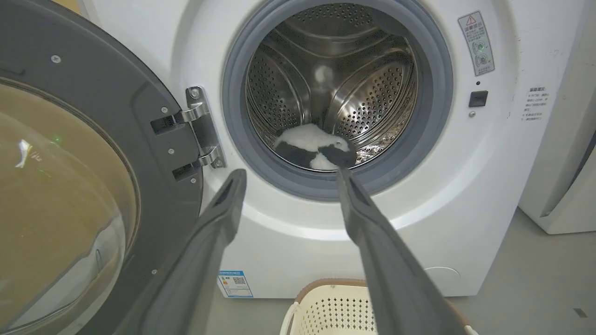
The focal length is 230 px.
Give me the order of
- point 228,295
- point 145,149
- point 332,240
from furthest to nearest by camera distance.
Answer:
1. point 228,295
2. point 332,240
3. point 145,149

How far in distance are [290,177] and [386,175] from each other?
172mm

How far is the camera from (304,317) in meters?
0.446

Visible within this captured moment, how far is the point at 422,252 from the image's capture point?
435 millimetres

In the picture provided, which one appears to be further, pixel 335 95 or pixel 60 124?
pixel 335 95

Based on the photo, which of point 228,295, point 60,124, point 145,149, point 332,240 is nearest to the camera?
point 60,124

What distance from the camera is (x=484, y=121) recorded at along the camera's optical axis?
0.325 metres

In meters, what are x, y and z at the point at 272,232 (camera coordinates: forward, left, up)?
(0.449, 0.045, -0.138)

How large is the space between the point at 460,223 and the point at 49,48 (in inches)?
24.05

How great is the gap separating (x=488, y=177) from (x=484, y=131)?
0.073 metres

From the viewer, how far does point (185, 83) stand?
1.112 feet

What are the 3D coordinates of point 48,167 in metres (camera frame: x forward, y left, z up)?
(0.186, 0.212, -0.004)

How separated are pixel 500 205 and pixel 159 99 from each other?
55.1 centimetres

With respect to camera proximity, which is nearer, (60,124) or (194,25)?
(60,124)

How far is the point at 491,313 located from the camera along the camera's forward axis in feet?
1.576

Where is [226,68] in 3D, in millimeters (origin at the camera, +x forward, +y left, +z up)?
(327, 100, 137)

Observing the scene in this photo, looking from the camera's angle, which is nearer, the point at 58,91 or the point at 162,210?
the point at 58,91

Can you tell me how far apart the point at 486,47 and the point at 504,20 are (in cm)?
3.4

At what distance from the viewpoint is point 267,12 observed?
29.0 cm

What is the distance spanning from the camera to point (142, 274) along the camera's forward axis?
333mm

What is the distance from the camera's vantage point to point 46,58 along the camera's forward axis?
0.212 meters

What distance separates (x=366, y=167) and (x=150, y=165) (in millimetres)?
363

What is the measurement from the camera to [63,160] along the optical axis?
0.637ft
